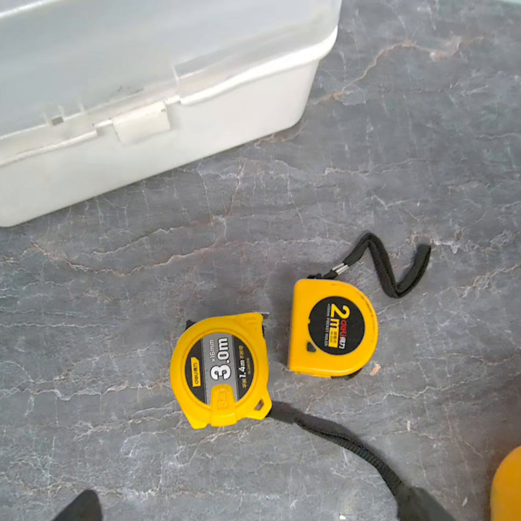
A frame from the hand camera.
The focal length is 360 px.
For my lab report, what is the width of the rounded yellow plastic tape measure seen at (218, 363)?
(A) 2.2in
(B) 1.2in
A

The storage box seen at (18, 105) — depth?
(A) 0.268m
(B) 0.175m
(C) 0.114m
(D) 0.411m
B

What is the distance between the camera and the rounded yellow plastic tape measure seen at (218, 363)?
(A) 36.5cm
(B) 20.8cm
B

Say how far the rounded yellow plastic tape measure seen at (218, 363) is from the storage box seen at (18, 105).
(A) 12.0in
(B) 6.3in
B

